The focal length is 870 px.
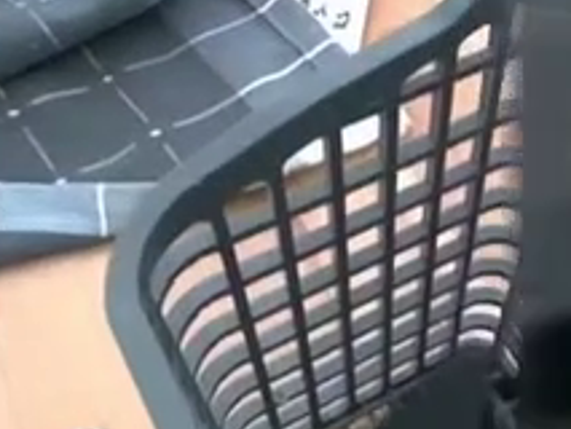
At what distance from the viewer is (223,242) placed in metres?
0.15

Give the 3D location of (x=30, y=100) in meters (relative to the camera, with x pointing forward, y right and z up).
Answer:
(0.320, -0.083, 0.038)

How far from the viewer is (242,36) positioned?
1.114ft

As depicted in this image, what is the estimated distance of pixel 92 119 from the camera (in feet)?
1.04

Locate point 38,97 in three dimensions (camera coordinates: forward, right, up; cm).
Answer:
(32.1, -8.0, 3.9)

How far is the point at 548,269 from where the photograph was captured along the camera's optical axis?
0.299ft

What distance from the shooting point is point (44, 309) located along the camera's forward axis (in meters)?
0.29

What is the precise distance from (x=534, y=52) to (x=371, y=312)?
0.411 feet

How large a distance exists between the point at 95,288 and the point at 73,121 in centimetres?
6.2

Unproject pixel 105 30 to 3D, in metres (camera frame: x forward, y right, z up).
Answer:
(0.330, -0.060, 0.064)

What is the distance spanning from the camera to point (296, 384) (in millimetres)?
208

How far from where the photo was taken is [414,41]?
137 mm

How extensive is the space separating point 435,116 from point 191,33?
20.5cm

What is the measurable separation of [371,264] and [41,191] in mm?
151

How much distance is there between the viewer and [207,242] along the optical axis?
0.15 m

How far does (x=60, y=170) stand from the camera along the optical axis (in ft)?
1.01
